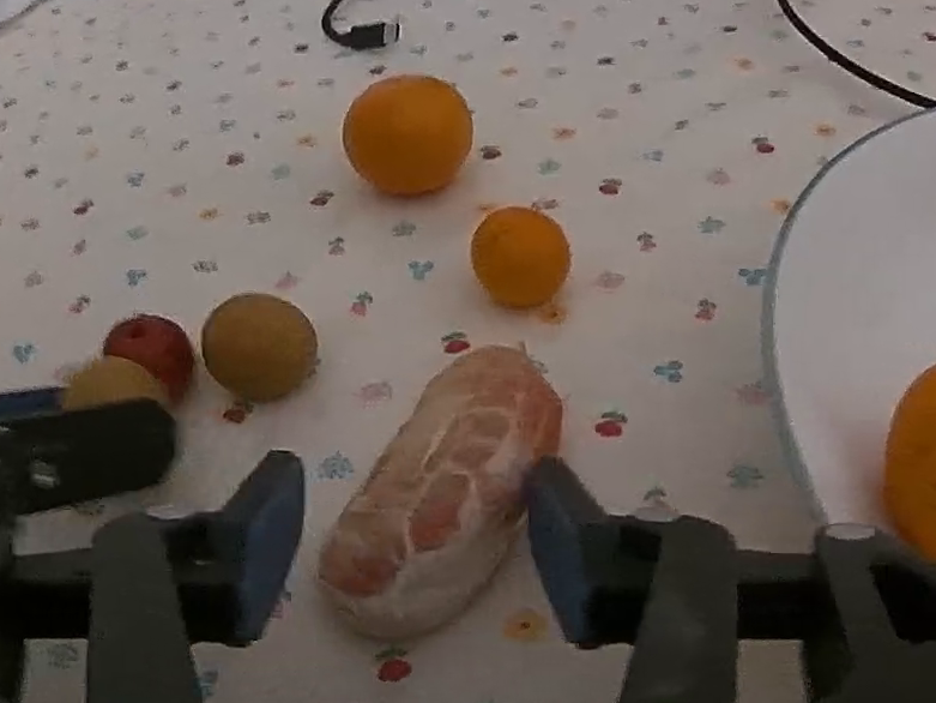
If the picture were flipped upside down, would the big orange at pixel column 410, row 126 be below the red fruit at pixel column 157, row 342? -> yes
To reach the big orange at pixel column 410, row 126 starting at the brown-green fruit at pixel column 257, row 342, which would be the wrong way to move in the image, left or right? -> left
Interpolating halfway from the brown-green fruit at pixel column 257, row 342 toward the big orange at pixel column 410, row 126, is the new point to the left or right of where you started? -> right
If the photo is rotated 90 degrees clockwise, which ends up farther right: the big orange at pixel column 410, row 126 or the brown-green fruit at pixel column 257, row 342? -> the big orange
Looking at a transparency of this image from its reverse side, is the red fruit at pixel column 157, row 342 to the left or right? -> right
